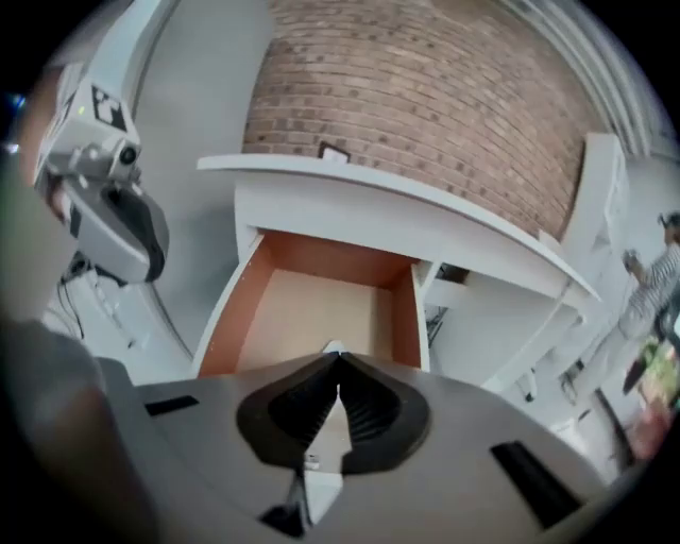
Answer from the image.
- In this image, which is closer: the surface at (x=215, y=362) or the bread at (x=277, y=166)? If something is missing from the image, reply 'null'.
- null
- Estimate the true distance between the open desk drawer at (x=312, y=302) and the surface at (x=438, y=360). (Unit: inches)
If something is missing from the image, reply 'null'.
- 34.8 in
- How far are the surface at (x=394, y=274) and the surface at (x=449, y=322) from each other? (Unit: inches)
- 27.7 in
